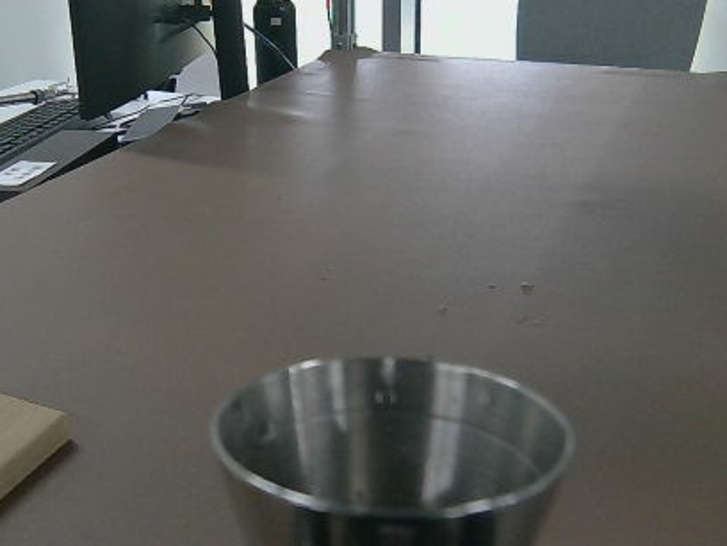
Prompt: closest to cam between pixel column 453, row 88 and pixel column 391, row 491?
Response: pixel column 391, row 491

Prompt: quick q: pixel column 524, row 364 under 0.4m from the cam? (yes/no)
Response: no

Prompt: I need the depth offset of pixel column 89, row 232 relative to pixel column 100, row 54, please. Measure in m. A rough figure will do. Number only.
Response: -0.20

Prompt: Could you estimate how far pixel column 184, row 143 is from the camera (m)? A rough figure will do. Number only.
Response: 0.91

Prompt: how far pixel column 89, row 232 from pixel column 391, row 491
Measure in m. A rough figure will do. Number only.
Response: 0.61

